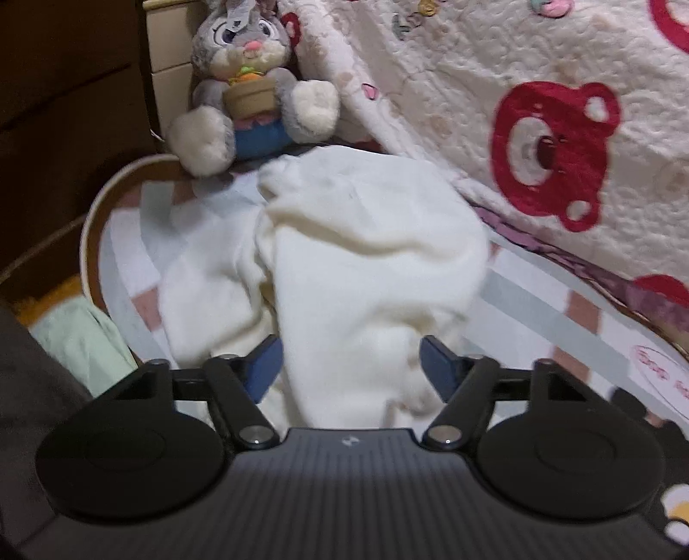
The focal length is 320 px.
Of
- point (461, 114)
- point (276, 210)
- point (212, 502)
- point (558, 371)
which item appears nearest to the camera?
point (212, 502)

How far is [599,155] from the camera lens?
1.130 ft

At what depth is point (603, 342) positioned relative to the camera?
35.0 centimetres

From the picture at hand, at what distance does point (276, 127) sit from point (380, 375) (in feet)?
1.669

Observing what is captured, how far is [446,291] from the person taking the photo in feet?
0.824

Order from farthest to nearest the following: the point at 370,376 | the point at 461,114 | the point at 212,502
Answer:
1. the point at 461,114
2. the point at 370,376
3. the point at 212,502

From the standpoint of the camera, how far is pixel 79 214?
0.343m

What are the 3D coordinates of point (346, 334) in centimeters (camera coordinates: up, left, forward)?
(-4.6, 0.1, 21.6)

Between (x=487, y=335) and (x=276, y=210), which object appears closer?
(x=276, y=210)

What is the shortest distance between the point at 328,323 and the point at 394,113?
1.592 ft

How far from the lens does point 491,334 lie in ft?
1.178

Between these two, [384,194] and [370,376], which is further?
[384,194]

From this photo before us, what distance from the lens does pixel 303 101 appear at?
20.08 inches

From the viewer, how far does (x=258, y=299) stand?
0.935ft

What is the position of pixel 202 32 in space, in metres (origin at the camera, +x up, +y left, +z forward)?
(0.442, 0.276, 0.442)

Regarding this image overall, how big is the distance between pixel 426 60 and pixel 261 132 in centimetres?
32.7

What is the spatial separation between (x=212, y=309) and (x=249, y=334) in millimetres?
45

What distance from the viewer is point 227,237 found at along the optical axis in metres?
0.324

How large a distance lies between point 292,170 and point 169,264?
229 mm

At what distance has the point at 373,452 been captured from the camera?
0.182 ft

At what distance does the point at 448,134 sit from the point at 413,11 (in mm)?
237

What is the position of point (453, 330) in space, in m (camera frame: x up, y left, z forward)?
(-0.052, -0.084, 0.247)

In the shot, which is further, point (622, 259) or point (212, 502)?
point (622, 259)
